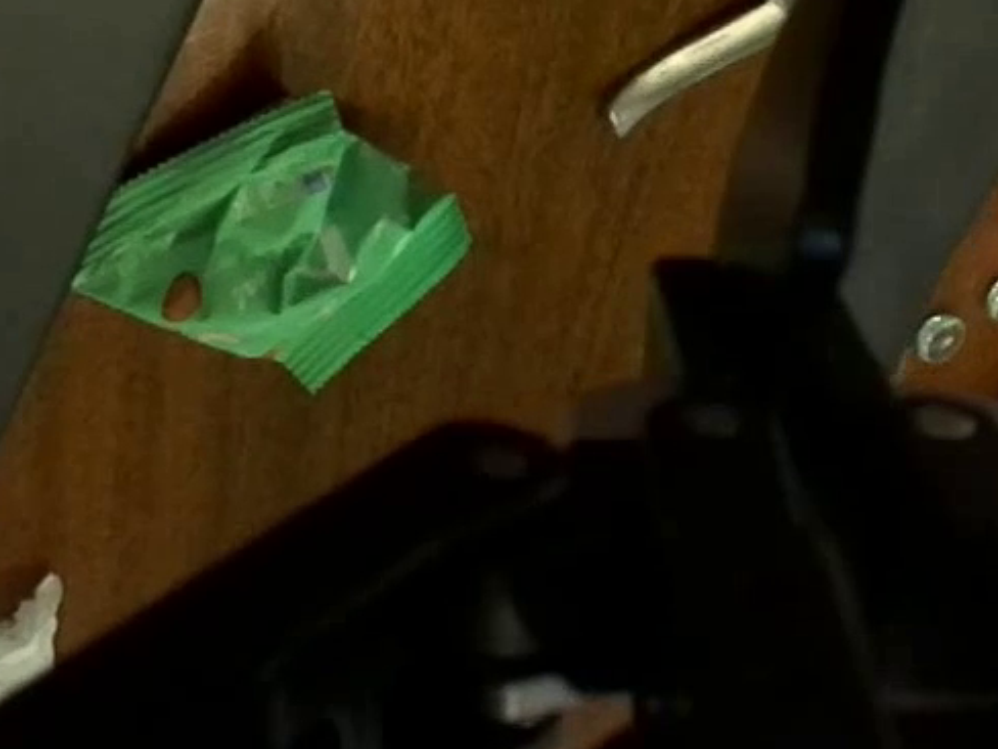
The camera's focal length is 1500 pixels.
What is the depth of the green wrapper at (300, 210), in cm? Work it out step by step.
Physical size ~ 6.9 cm
Opposite edges: (194, 343), (359, 137)
Apparent size = sqrt((359 - 194)**2 + (343 - 137)**2) = 264 px
Distance from the camera = focal length * physical size / apparent size = 1500 * 6.9 / 264 = 39.2 cm
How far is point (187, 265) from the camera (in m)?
0.39
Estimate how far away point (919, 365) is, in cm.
57.7
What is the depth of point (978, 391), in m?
0.60
